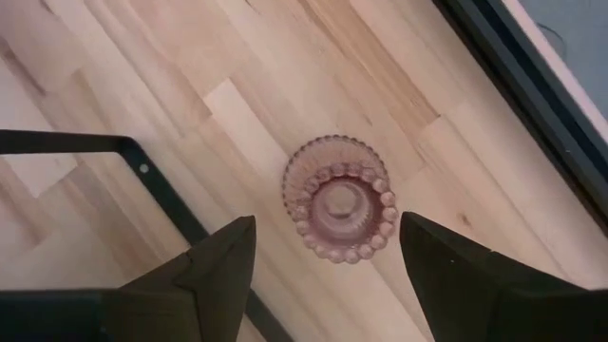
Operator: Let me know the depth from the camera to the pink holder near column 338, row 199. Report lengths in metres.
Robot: 0.114
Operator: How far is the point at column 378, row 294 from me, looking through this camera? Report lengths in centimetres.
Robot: 20.6
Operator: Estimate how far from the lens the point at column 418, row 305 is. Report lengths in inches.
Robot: 8.1
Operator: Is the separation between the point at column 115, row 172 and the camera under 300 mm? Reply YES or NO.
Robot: YES
